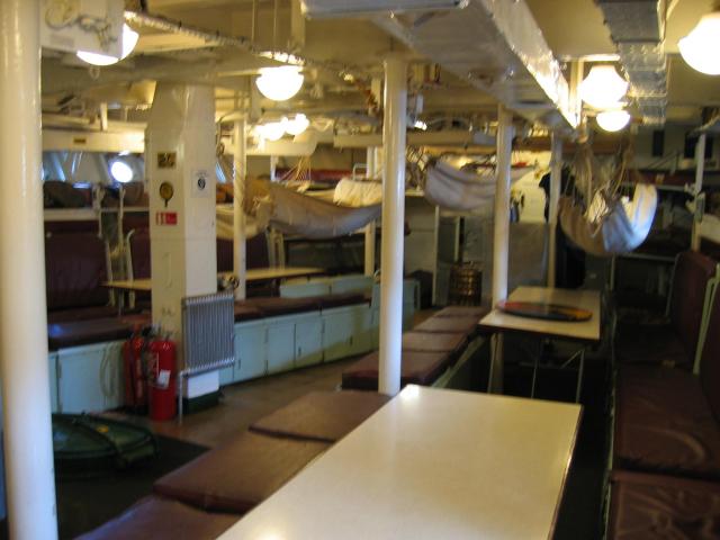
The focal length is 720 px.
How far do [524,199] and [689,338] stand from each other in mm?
6422

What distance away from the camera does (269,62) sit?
4969mm

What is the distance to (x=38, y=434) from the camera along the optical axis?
2564 mm

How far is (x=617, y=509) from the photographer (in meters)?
2.90

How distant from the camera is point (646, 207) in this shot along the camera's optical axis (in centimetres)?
600

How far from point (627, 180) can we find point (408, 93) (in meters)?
4.24

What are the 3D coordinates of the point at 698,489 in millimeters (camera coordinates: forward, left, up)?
(3092, -1461, -950)

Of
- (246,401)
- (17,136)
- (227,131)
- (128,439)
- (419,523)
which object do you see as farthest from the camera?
(227,131)

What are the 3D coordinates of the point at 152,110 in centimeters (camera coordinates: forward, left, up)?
(578, 168, 129)

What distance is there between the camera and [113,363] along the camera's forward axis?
587 centimetres

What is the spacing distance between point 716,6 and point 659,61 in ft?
1.48

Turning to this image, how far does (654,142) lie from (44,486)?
8690mm

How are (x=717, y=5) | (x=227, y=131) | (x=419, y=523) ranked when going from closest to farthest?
(x=419, y=523) < (x=717, y=5) < (x=227, y=131)

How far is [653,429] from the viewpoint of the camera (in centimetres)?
382

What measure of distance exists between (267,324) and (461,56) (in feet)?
14.8

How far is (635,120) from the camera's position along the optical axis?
24.8 ft

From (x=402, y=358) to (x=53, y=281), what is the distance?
434 centimetres

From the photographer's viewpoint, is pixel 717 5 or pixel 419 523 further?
pixel 717 5

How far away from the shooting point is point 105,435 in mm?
4746

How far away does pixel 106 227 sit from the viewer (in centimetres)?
911

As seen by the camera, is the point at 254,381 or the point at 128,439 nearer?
the point at 128,439

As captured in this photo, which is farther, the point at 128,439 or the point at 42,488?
the point at 128,439

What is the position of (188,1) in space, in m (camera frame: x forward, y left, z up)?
(4.29, 1.03, 1.61)
